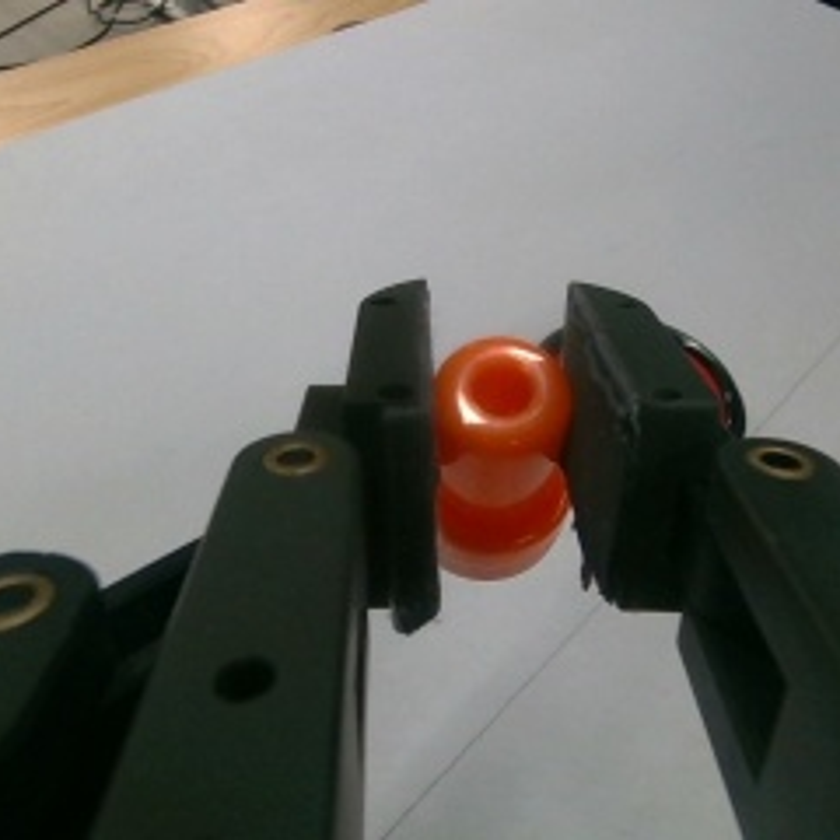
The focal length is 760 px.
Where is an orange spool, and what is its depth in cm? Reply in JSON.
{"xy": [502, 404], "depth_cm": 10.6}
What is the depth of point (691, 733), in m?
0.183
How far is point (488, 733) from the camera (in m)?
0.178
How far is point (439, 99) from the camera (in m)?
0.364
